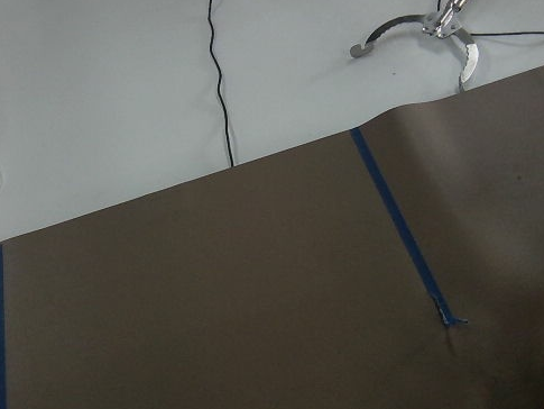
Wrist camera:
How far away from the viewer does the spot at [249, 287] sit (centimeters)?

It's 48.2 centimeters away.

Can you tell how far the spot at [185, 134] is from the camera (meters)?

Around 0.622 meters.

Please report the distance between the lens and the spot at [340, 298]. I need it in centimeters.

It's roughly 46.7 centimeters from the lens.

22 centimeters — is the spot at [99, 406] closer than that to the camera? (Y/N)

N

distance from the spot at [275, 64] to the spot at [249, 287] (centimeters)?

It's about 31.8 centimeters.

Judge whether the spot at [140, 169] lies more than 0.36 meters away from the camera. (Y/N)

Y

